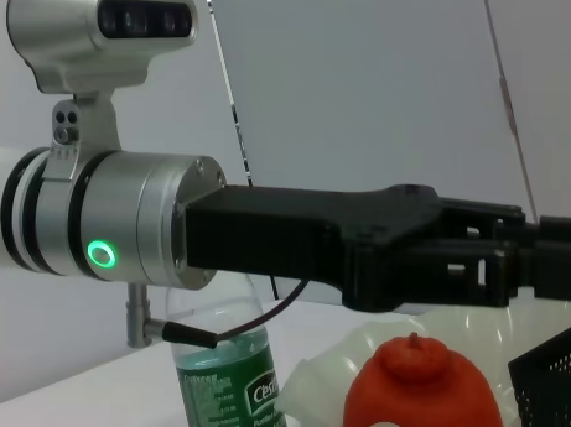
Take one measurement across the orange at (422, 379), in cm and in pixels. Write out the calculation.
Actual size ≈ 7.5 cm
Opposite edges: (354, 379), (486, 379)
Size in pixels = 486 - 354 = 132 px
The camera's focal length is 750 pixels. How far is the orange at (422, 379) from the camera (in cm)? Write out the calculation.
Distance from the camera = focal length · actual size / size in pixels = 750 · 7.5 / 132 = 42.6 cm
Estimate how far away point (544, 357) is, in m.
0.281
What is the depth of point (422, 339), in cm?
43.8
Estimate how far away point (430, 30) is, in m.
0.671
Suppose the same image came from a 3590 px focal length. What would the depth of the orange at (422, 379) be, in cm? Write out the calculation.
Distance from the camera = focal length · actual size / size in pixels = 3590 · 7.5 / 132 = 204.0 cm
